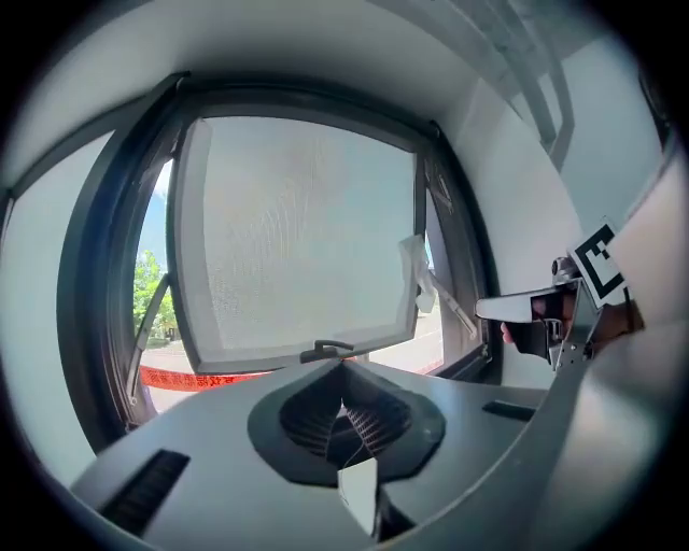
the point at (343, 316) rearward offset from the screen at (295, 237) (millimetres): 92
depth to the point at (321, 353) (millimetres): 485
the point at (396, 185) depth from viewpoint (millimetres): 535
distance camera to the point at (222, 315) (millimetres): 387
Euclidean distance the screen at (295, 237) to the point at (396, 185) (millimetres): 405
